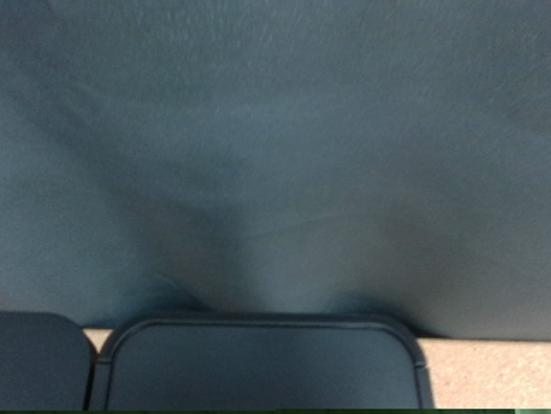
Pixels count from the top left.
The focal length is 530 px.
Operator: Tell me if the spot at 76,185 is farther away than the spot at 427,137.
A. No
B. Yes
Robot: B
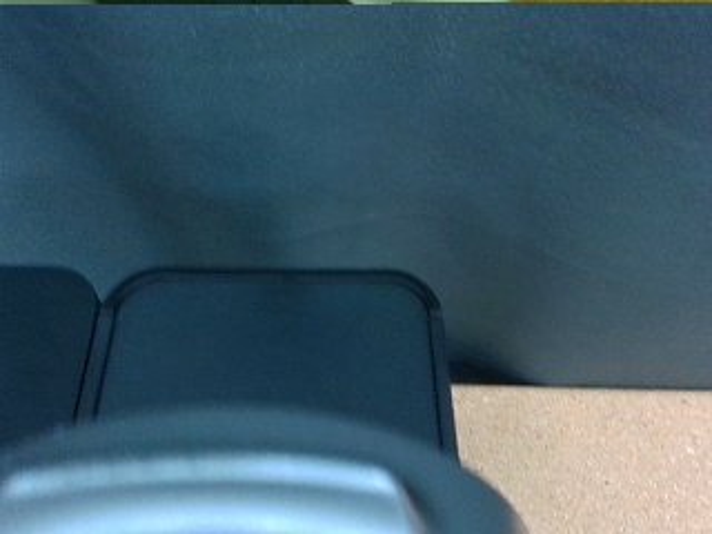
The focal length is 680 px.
Operator: Tell me if the spot at 47,430 is farther away than the spot at 693,216.
A. No
B. Yes
Robot: A
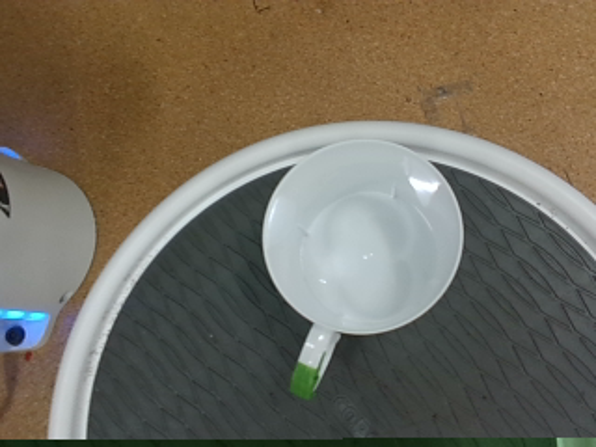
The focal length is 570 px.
Operator: Tell me if the spot at 451,375 is farther away than the spot at 444,79.
A. No
B. Yes
Robot: A
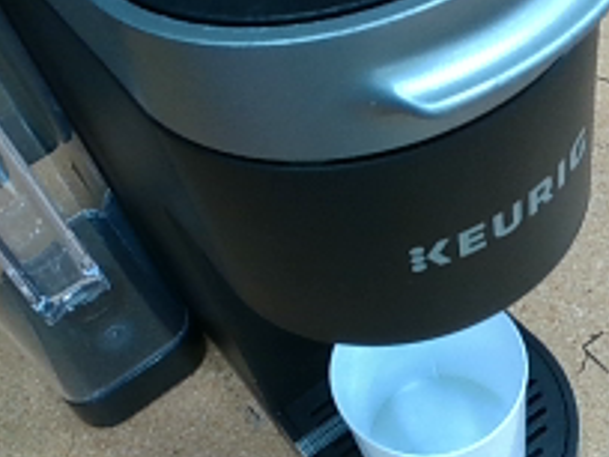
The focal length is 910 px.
Operator: Tell me if the spot at 398,85 is farther away than the spot at 383,234.
A. No
B. Yes
Robot: A
